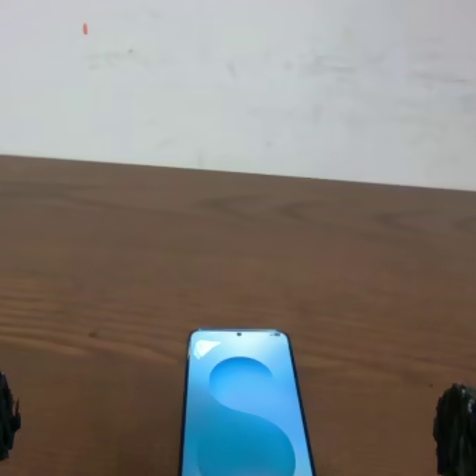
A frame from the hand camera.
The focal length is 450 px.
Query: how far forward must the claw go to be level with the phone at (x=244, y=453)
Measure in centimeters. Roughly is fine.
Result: Approximately 11 cm.
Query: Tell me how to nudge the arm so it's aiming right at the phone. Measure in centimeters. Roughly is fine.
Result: Jog 1 cm to the right and 15 cm down.
